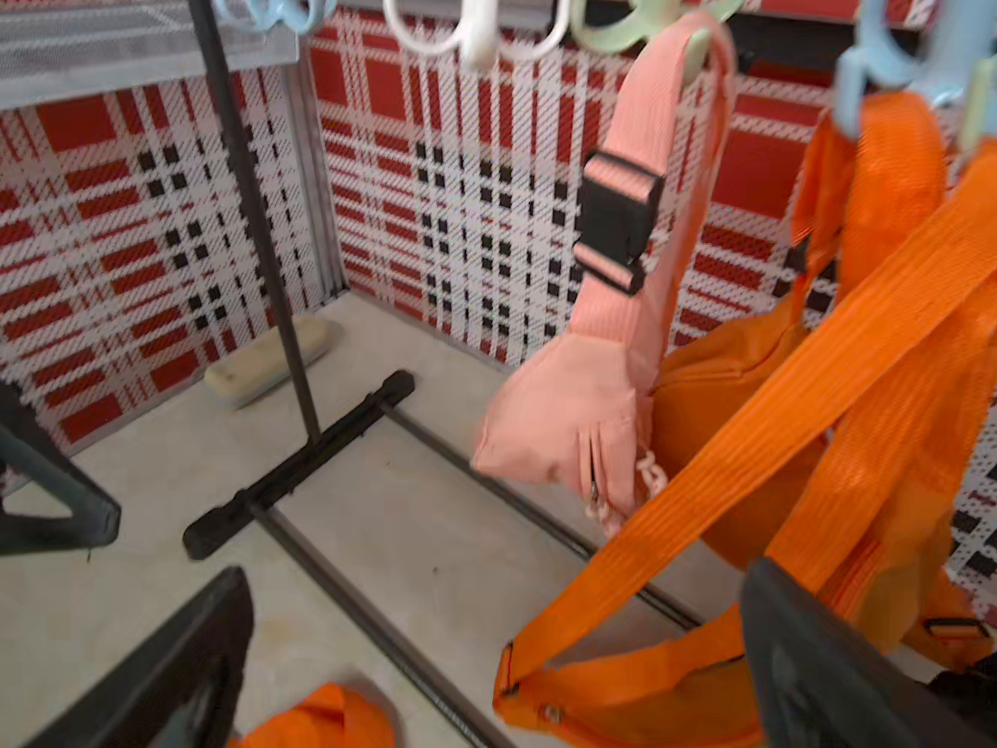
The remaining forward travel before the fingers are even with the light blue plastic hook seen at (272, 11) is 29 centimetres.
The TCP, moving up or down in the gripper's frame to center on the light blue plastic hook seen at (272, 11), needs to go 10 centimetres up.
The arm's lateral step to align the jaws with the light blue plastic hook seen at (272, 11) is 13 centimetres left.
